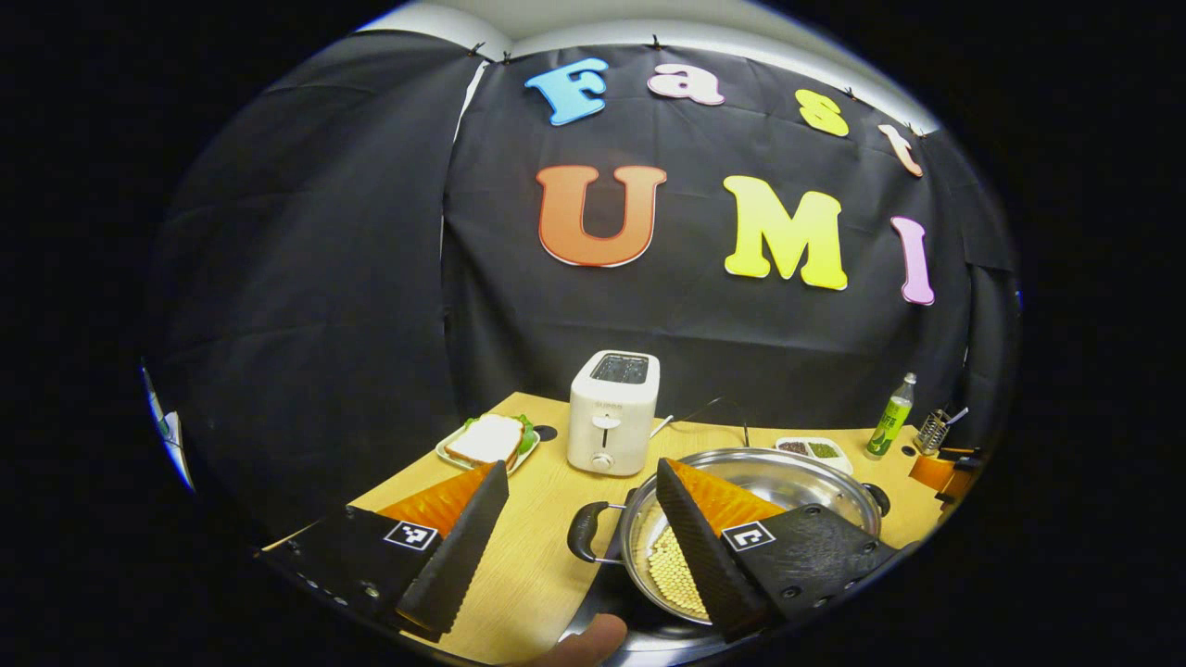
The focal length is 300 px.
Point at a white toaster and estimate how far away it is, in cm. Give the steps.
Position in the image: (615, 383)
Edge pixels: (570, 406), (653, 418)
Size in the image = sqrt((653 - 570)**2 + (418 - 406)**2) = 84 px
Actual size ~ 11.4 cm
Distance from the camera = focal length * actual size / size in the image = 300 * 11.4 / 84 = 40.7 cm
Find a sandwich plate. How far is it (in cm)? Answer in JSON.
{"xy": [447, 457], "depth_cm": 37.9}
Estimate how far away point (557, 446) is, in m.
0.476
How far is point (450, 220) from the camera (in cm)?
67.4
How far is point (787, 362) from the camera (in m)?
0.607
